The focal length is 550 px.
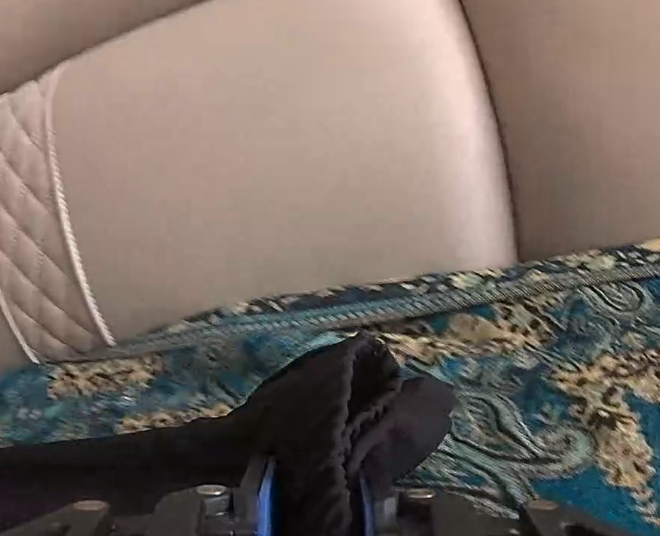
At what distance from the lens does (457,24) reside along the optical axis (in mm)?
341

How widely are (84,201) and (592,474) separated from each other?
34.3 cm

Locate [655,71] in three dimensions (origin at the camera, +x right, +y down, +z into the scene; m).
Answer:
(0.206, -0.131, 0.300)

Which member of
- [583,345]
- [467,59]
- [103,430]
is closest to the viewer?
[583,345]

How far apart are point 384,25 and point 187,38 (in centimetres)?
13.1

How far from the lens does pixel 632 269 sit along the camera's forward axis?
0.937 ft

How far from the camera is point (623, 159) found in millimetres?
318

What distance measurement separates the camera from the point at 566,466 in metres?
0.18

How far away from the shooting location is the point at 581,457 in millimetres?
179

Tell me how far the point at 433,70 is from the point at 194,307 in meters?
0.22

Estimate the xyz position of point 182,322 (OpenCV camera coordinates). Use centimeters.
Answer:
(-9.6, 3.5, 35.8)

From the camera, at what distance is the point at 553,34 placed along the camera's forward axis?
32.0 centimetres

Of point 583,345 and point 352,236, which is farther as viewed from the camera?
point 352,236

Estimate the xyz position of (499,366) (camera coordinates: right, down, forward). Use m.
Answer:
(0.078, 0.044, 0.247)

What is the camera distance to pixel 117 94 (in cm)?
35.7

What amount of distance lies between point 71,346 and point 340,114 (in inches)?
10.09

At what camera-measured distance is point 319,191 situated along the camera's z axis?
0.35m

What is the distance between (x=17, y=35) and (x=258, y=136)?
0.793 feet

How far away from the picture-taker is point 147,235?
360 mm

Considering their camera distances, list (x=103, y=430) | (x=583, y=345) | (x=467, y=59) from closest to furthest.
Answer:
(x=583, y=345), (x=103, y=430), (x=467, y=59)

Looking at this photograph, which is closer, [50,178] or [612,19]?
[612,19]

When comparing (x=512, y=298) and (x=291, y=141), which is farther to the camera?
(x=291, y=141)

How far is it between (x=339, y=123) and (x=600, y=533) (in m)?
0.30
